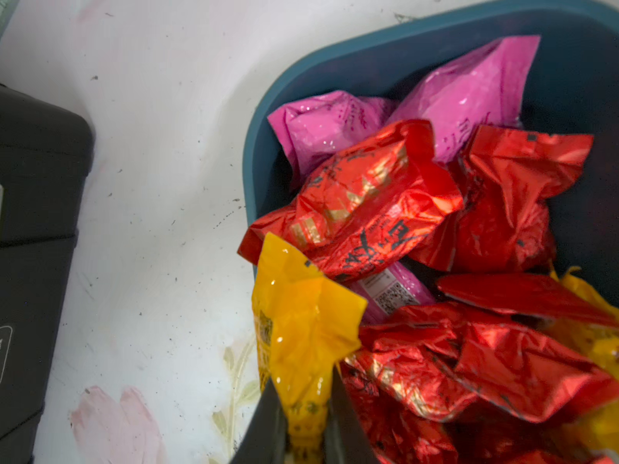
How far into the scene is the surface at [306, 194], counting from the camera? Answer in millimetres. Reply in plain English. I'd estimate 114 millimeters.
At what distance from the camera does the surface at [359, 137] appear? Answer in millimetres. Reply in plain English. 129 millimeters or so.
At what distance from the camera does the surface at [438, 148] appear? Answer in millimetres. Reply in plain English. Around 119 millimeters.
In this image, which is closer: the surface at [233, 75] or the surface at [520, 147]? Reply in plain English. The surface at [520, 147], by the look of it.
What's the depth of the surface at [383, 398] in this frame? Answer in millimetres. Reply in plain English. Maybe 123 millimeters.
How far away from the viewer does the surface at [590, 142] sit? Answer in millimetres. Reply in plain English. 114 millimeters.
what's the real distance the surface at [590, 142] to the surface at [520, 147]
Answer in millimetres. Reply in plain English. ~27 millimeters
